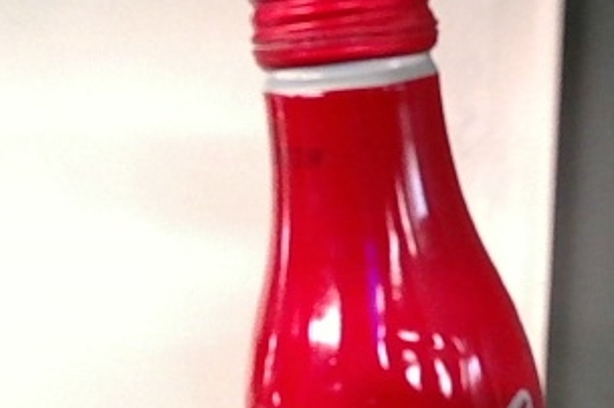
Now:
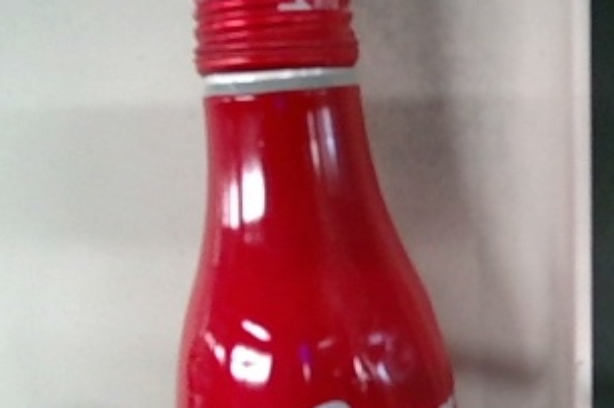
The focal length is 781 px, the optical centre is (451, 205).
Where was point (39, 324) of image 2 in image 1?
[191, 253]
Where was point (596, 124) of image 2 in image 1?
[562, 145]
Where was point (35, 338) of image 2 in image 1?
[187, 262]
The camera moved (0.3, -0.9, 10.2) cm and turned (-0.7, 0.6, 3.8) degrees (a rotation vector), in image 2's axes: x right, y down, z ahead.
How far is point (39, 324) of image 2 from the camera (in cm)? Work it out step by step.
In image 1: (191, 253)
Lens distortion: small
Without the rotation = (191, 253) rotated by (0.7, -0.6, -3.8) degrees = (186, 261)
Disparity in x = 186 - 39 = 147 px
Pixels from centre = 186 - 451 = -265 px
Depth = (focal length · move right - pixels from centre · move ahead) / disparity = (781 · 0.3 - (-265) · 10.2) / 147 = (234.3 - (-2703)) / 147 = 2937.3 / 147 = 20.0 cm
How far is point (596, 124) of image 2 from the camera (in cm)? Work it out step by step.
In image 1: (562, 145)
Lens distortion: small
Without the rotation = (562, 145) rotated by (0.7, -0.6, -3.8) degrees = (549, 129)
Disparity in x = 549 - 596 = -47 px
Pixels from centre = 549 - 451 = 98 px
Depth = (focal length · move right - pixels from centre · move ahead) / disparity = (781 · 0.3 - 98 · 10.2) / (-47) = (234.3 - 999.6) / (-47) = -765.3 / (-47) = 16.3 cm
